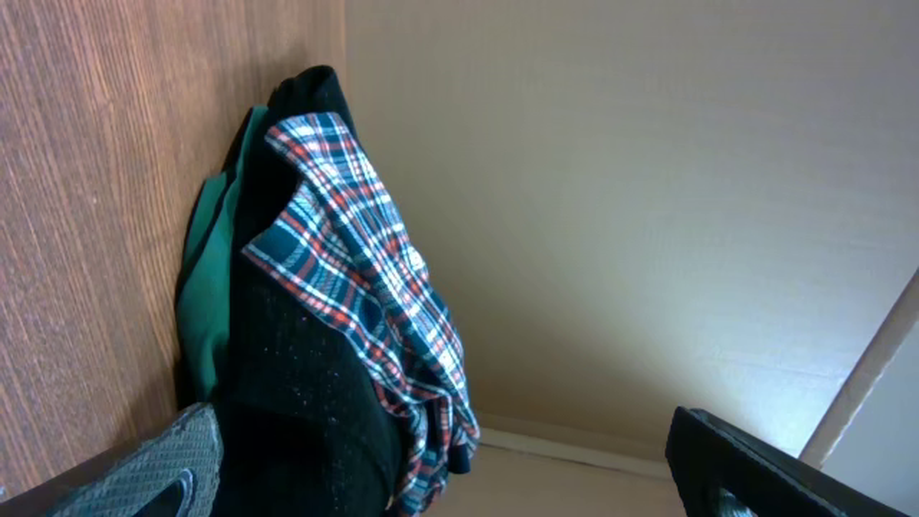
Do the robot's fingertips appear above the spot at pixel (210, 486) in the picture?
yes
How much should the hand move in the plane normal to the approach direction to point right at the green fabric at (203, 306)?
14.8 cm to the left / 6.7 cm down
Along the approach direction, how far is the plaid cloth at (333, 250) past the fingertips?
22.2 cm
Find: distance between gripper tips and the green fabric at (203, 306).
22.8 cm
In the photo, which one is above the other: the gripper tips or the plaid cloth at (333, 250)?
the plaid cloth at (333, 250)
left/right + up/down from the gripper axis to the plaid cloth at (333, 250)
8.5 cm to the left / 5.8 cm down
